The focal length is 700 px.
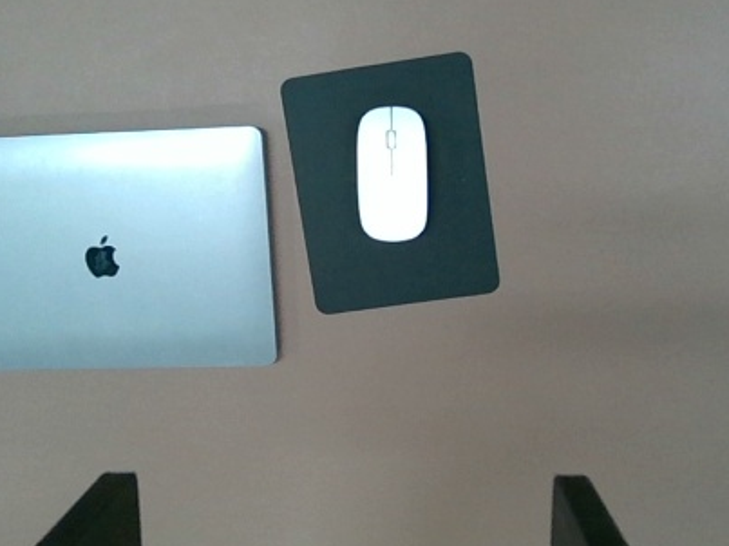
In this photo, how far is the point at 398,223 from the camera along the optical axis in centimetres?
59.6

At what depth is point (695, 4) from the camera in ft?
1.836

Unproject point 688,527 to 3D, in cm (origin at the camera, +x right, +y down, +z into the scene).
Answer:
(30.2, 23.7, 64.9)

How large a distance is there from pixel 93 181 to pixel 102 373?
0.178 m

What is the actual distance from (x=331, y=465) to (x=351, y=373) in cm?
9.2

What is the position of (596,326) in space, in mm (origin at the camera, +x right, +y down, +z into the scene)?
(206, 47, 618)

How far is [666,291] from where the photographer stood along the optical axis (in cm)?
60.7

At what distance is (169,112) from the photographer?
1.995 ft

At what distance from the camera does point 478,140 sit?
0.593m

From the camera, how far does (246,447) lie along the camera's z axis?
0.664 m

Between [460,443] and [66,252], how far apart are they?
396 millimetres

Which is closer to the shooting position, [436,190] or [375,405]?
[436,190]

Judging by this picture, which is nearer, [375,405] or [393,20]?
[393,20]

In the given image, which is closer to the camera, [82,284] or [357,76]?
[357,76]

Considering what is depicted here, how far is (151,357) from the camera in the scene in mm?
646

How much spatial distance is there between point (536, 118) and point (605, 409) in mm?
269

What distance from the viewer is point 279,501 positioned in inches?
26.48

